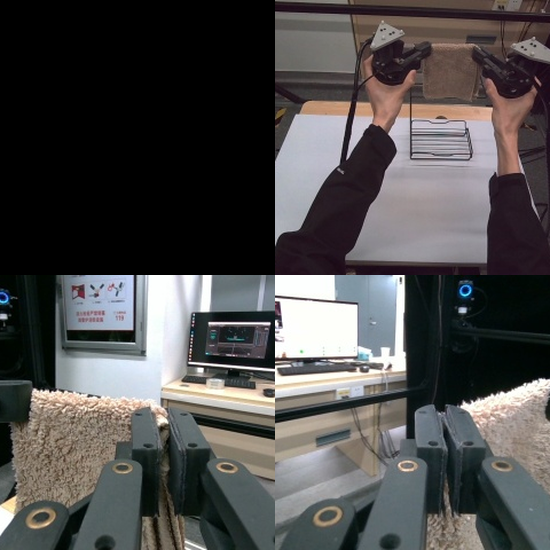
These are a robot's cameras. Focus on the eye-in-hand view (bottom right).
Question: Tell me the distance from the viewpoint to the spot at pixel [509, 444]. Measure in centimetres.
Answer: 16cm

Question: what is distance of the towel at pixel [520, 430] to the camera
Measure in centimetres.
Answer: 16cm

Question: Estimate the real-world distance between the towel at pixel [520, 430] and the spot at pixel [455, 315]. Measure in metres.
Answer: 1.22m

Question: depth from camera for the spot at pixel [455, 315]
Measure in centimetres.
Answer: 126cm

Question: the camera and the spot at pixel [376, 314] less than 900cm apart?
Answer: yes

